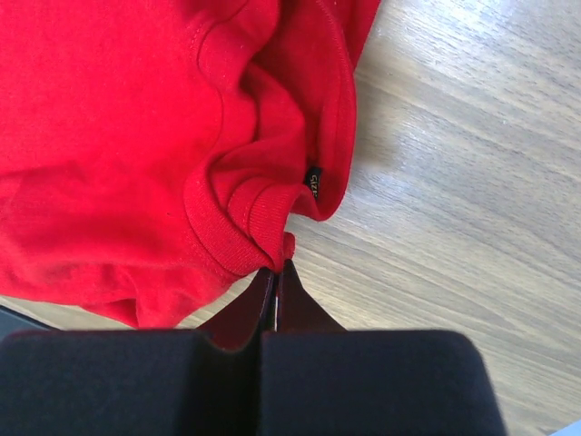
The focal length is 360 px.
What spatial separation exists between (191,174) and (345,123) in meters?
0.073

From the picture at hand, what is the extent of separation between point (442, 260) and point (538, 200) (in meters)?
0.054

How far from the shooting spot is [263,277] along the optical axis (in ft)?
0.396

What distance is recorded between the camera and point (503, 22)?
0.433ft

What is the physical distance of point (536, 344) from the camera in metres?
0.211

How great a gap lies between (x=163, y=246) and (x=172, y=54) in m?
0.096

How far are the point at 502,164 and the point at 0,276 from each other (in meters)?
0.288

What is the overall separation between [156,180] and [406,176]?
4.97 inches

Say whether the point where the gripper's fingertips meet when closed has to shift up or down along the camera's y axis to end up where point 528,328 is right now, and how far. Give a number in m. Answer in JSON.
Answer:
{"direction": "down", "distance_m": 0.044}

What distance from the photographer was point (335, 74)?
149 millimetres

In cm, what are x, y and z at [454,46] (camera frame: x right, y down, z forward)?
(6.4, -6.8, 13.9)

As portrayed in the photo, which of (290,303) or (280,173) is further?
(280,173)

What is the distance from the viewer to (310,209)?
0.525ft

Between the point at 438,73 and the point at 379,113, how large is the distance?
0.028 metres

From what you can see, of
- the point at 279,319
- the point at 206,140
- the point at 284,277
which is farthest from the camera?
the point at 206,140

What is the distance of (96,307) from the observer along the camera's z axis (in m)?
0.226

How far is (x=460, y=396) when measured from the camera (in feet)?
0.097

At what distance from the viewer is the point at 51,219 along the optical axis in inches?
7.85

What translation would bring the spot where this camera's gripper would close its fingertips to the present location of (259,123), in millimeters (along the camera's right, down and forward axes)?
(-9, -62, 10)

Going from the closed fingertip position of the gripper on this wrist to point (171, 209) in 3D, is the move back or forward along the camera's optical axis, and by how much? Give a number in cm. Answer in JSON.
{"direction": "forward", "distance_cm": 3.9}

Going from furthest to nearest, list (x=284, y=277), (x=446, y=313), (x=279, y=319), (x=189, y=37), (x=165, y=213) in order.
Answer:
(x=446, y=313) > (x=165, y=213) > (x=189, y=37) > (x=284, y=277) > (x=279, y=319)

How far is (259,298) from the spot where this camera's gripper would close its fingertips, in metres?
0.049

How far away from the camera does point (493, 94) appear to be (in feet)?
0.476

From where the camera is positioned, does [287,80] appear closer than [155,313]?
Yes

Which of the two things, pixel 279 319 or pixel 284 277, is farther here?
pixel 284 277

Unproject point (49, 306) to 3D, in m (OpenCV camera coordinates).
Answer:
(-0.193, 0.069, 0.279)

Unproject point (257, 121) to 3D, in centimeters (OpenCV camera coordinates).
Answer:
(-1.6, -4.3, 15.7)
